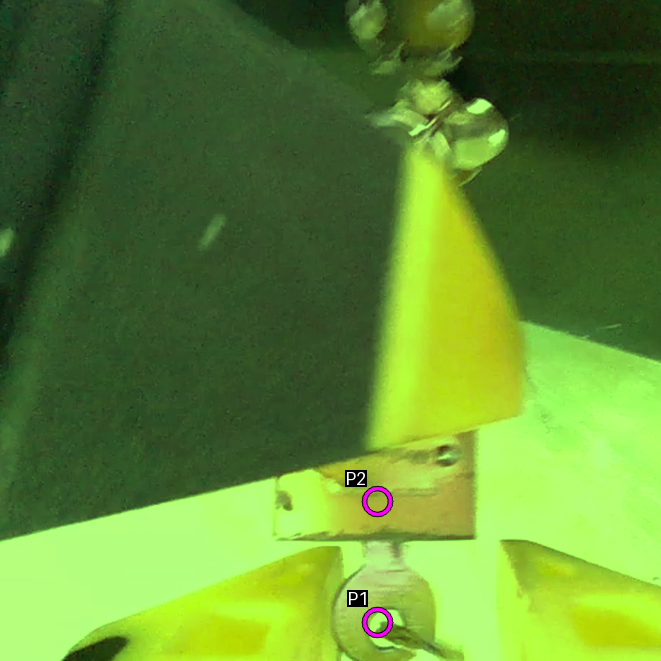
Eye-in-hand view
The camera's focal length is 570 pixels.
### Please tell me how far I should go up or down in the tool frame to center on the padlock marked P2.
Up 19 mm.

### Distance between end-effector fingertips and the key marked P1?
About 14 mm.

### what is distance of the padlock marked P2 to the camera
About 80 mm.

